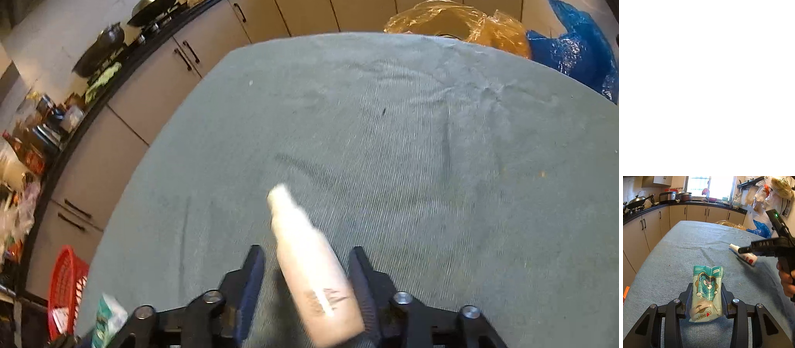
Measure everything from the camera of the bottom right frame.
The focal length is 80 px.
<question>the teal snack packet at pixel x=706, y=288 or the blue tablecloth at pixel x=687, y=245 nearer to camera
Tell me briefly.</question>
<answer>Should be the teal snack packet.</answer>
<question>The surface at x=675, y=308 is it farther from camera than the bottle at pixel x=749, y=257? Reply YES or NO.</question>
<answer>NO</answer>
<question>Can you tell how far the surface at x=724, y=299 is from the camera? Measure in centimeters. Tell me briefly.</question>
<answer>Looks like 8.3 centimetres.</answer>
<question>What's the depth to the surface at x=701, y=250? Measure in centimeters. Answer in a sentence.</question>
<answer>Its depth is about 22.9 centimetres.</answer>
